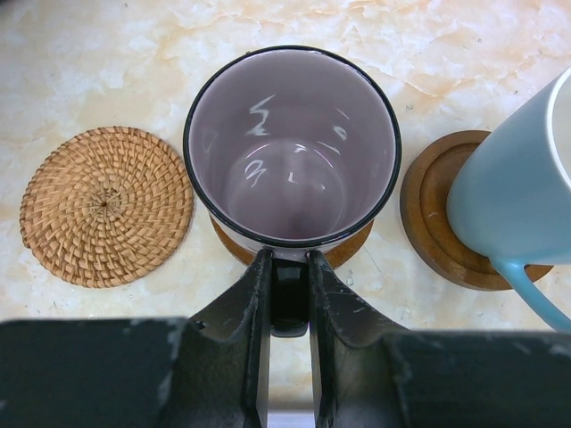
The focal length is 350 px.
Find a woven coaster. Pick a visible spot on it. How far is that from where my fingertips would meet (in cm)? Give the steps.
Where the fingertips would meet: at (292, 259), depth ≈ 14.9 cm
Woven coaster: at (105, 209), depth ≈ 21.9 cm
Forward = object depth - fingertip depth = 21.9 - 14.9 = 7.0 cm
Right of the fingertips ≈ -11.8 cm
Down from the fingertips ≈ -2.2 cm
Straight-line distance = sqrt(forward^2 + right^2 + down^2) = sqrt(7.0^2 + (-11.8)^2 + (-2.2)^2) = 13.9 cm
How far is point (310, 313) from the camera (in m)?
0.12
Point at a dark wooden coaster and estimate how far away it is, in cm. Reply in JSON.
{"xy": [433, 171], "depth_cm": 23.3}
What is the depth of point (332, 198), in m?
0.21
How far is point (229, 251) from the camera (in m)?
0.22
